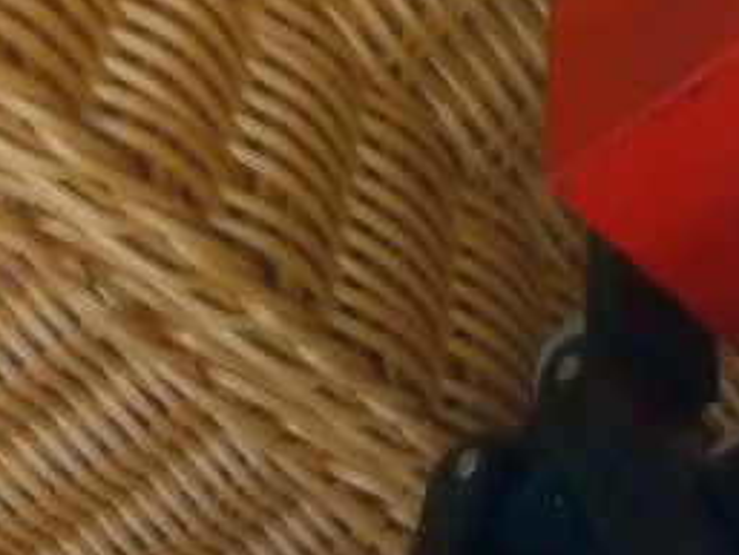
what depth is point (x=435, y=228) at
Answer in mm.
approx. 312 mm

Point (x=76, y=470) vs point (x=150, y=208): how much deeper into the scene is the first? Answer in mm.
approx. 107 mm

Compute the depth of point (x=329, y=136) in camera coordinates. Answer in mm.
approx. 302 mm

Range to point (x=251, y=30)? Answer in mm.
approx. 299 mm

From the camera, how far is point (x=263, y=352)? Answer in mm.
approx. 283 mm

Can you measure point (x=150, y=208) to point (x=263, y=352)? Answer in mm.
approx. 30 mm

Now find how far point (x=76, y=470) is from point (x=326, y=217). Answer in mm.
approx. 111 mm

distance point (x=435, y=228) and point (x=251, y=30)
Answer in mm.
approx. 47 mm

